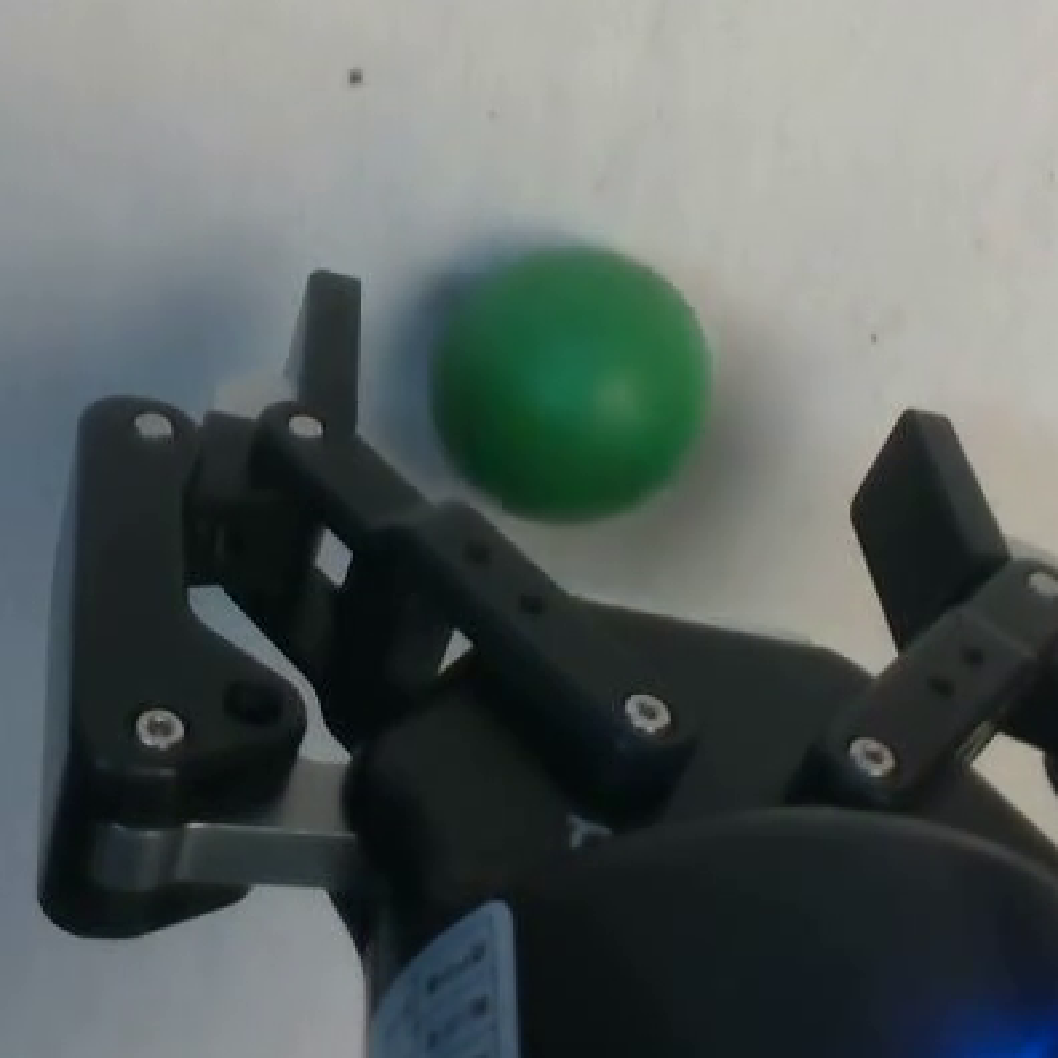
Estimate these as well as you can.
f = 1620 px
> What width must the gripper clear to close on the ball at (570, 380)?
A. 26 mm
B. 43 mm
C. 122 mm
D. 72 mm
B
